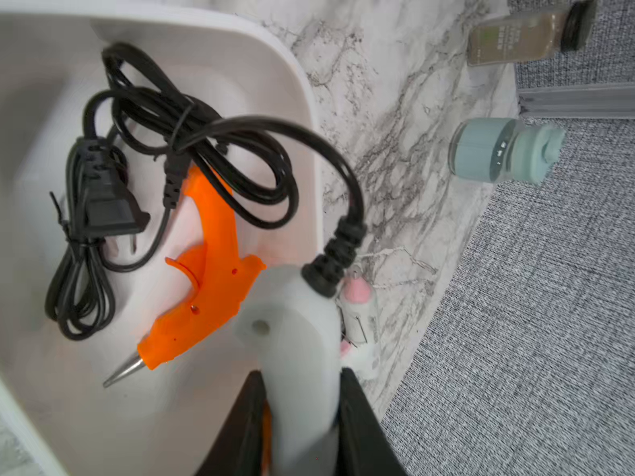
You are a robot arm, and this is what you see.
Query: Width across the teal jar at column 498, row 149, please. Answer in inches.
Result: 3.1 inches.
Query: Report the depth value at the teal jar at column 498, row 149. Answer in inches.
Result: 13.4 inches.
